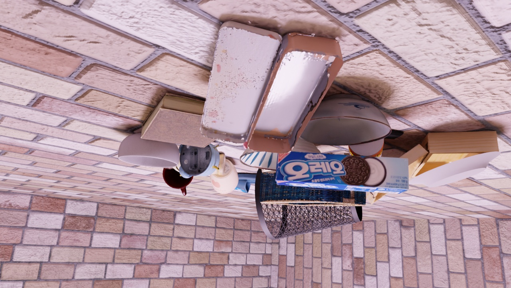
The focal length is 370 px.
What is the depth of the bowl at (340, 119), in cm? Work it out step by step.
Edges: (304, 129), (391, 129)
True size ≈ 14.1 cm
Size in pixels = 391 - 304 = 87 px
Depth = focal length · true size / size in pixels = 370 · 14.1 / 87 = 60.0 cm
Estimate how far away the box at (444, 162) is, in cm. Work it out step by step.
Edges: (400, 157), (496, 132)
True size ≈ 22.4 cm
Size in pixels = √((496 - 400)² + (157 - 132)²) = 99 px
Depth = focal length · true size / size in pixels = 370 · 22.4 / 99 = 83.7 cm
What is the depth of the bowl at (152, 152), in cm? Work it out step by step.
Edges: (119, 145), (179, 159)
True size ≈ 14.1 cm
Size in pixels = √((179 - 119)² + (159 - 145)²) = 62 px
Depth = focal length · true size / size in pixels = 370 · 14.1 / 62 = 84.1 cm
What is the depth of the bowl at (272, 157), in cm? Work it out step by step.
Edges: (242, 163), (317, 148)
True size ≈ 15.8 cm
Size in pixels = √((317 - 242)² + (163 - 148)²) = 76 px
Depth = focal length · true size / size in pixels = 370 · 15.8 / 76 = 76.9 cm
